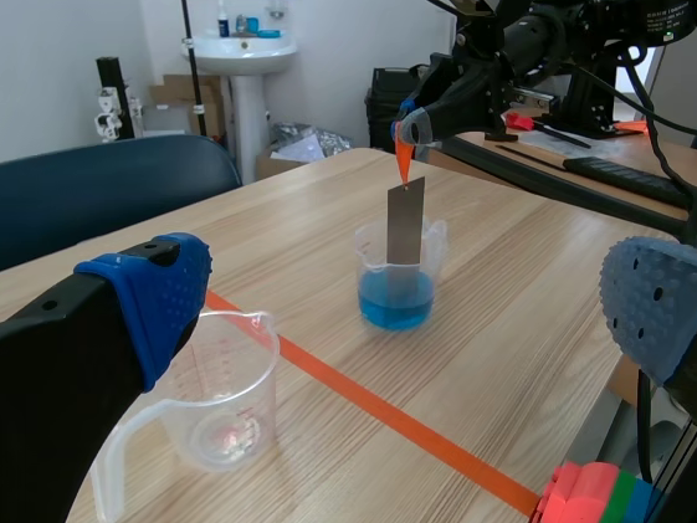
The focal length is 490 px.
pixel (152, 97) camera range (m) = 2.46
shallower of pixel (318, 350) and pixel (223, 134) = pixel (318, 350)
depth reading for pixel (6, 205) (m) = 0.66
